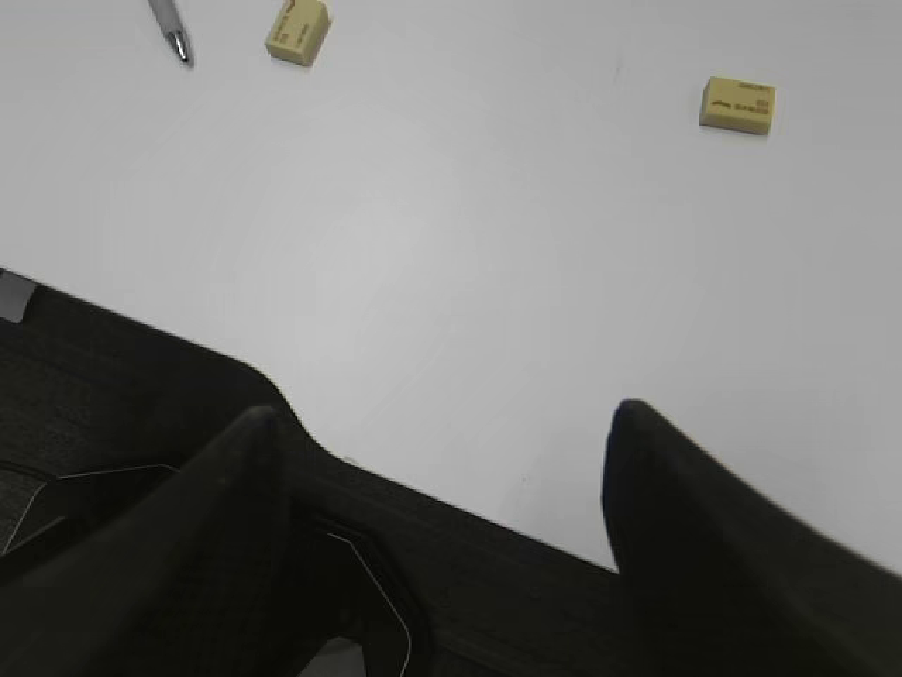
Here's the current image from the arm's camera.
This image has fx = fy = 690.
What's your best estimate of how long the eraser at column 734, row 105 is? 3.2 centimetres
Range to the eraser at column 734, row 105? 33.8 centimetres
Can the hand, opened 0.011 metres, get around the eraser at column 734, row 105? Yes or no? no
